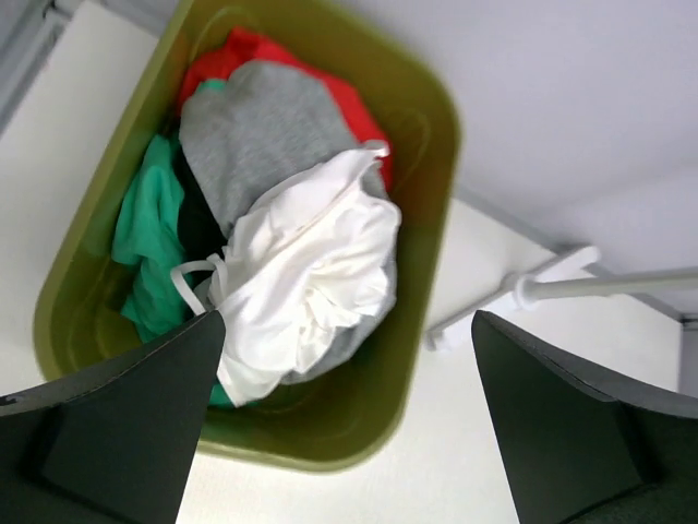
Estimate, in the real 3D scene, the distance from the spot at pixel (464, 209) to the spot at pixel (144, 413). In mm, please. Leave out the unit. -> 597
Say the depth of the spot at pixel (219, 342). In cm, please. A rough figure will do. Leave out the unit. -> 15
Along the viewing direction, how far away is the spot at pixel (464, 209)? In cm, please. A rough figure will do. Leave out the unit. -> 64
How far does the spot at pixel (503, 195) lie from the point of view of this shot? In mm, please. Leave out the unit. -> 643
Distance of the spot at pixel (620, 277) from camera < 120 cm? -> Yes
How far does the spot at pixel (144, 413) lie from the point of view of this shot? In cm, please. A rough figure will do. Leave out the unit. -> 9
